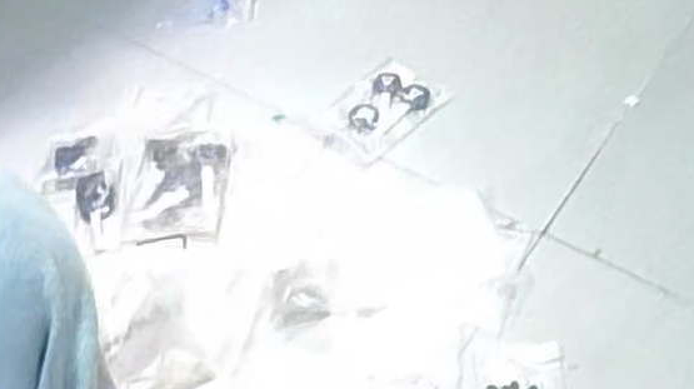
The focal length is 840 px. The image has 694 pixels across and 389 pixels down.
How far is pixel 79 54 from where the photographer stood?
3.401ft

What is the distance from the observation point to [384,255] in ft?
2.56

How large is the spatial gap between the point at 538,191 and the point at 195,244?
1.089ft

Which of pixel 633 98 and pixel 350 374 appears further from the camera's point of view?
pixel 633 98

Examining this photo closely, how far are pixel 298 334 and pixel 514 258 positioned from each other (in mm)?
208

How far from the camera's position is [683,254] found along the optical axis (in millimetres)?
771

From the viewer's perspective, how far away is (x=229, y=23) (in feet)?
3.45

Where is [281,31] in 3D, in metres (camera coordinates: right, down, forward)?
(-0.082, -0.206, 1.071)

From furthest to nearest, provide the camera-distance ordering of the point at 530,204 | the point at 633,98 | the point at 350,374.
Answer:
1. the point at 633,98
2. the point at 530,204
3. the point at 350,374

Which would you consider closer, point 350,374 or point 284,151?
point 350,374

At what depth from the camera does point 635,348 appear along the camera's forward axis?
707 millimetres

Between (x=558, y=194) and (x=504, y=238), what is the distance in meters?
0.08

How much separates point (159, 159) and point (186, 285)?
0.15m

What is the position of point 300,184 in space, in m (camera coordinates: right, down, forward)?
(-0.046, -0.010, 0.842)

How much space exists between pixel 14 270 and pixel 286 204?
55.9 centimetres

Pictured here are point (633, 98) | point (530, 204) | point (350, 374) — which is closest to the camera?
point (350, 374)

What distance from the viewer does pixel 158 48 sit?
3.461 feet

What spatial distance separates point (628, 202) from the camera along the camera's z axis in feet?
2.66

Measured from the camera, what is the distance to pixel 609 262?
2.513ft

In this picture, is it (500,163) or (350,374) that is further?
(500,163)

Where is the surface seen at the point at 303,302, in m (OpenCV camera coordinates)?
(-0.038, 0.093, 0.737)

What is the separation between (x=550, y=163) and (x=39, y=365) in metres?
0.64

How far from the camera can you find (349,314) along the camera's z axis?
73.7 cm
